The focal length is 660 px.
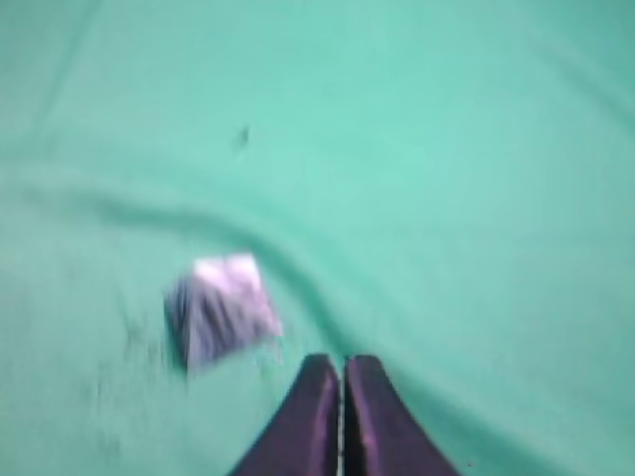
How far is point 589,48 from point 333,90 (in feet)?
0.625

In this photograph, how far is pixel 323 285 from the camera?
1.315 feet

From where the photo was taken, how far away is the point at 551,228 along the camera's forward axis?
0.401 meters

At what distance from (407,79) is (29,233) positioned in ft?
0.937

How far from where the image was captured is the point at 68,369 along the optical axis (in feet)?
1.295

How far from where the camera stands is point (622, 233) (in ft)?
1.286

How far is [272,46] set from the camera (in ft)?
1.742

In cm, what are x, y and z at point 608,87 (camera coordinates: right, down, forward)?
(20.3, -10.5, 45.5)

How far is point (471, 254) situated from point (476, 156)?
0.077m

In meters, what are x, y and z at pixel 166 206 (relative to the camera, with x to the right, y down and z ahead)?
(-0.102, -0.021, 0.451)

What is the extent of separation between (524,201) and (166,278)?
0.229m

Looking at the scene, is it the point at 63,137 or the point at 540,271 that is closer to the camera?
the point at 540,271

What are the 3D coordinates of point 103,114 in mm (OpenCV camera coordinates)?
(-163, -94, 512)

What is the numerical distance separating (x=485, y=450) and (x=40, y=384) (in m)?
0.248

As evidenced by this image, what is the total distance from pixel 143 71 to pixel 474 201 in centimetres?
28.8

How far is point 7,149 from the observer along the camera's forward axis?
0.503 m

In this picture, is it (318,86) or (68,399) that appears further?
(318,86)

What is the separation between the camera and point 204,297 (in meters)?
0.371

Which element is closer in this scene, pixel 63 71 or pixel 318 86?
pixel 318 86

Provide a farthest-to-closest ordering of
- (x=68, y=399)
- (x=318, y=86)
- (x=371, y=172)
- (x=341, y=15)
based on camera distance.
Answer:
1. (x=341, y=15)
2. (x=318, y=86)
3. (x=371, y=172)
4. (x=68, y=399)

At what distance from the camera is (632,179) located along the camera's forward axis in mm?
411

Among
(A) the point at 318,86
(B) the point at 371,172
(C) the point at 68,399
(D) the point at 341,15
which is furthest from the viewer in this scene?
(D) the point at 341,15

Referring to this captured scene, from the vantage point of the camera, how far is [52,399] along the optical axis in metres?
0.386
